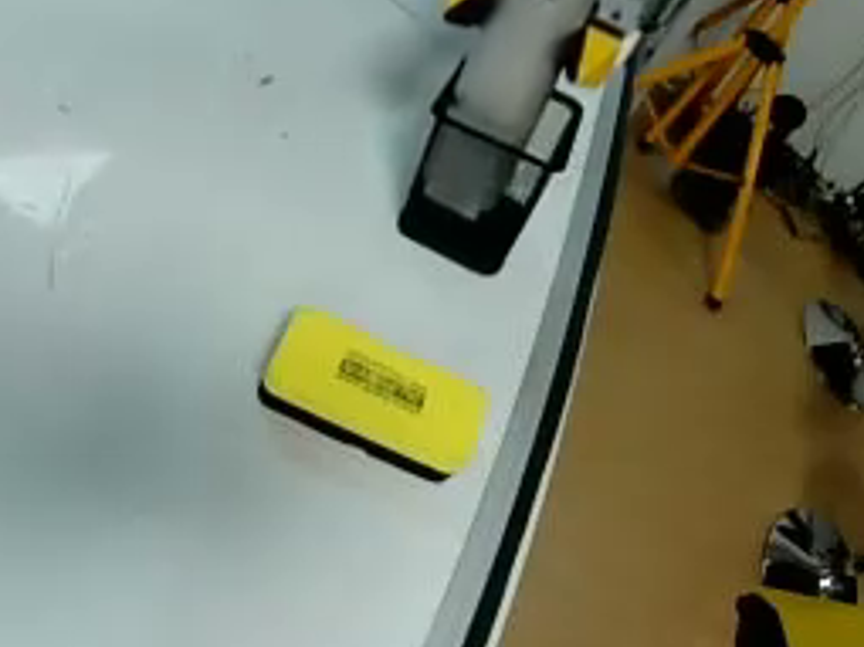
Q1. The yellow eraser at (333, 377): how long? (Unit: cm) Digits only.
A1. 11.1

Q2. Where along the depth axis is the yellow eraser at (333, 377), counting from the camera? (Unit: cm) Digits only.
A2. 34.8

